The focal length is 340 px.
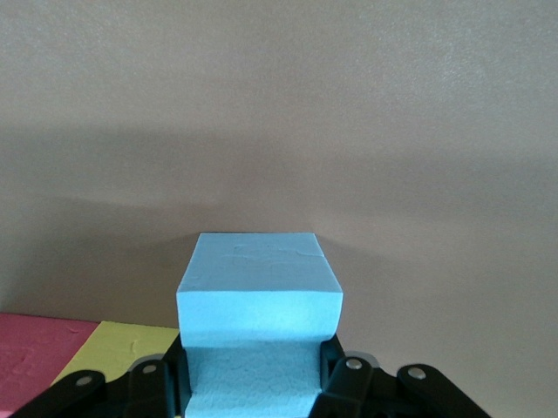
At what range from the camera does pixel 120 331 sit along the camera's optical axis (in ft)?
0.608

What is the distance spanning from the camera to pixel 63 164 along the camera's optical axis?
6.45 inches

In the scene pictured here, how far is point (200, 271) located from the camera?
0.130m

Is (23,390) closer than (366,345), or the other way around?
(23,390)

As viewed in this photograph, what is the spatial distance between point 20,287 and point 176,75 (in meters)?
0.145

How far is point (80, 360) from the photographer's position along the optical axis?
6.43 inches

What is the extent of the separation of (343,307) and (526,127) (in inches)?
5.09

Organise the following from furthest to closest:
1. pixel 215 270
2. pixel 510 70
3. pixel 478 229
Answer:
1. pixel 478 229
2. pixel 510 70
3. pixel 215 270

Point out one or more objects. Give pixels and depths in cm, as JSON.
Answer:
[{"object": "light blue block", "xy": [258, 295], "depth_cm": 11.8}]

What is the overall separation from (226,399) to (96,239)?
0.351ft

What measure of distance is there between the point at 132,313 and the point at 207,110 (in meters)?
0.120

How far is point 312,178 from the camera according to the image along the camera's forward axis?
0.166m

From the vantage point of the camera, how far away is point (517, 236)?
17.8 centimetres

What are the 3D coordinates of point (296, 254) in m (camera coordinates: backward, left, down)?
(-0.149, -0.007, 0.020)

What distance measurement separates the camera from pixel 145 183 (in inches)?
6.57

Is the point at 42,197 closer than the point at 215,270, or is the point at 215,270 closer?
the point at 215,270

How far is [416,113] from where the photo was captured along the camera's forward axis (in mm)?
158

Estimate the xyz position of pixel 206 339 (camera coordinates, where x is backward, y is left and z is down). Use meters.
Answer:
(-0.121, 0.027, 0.047)
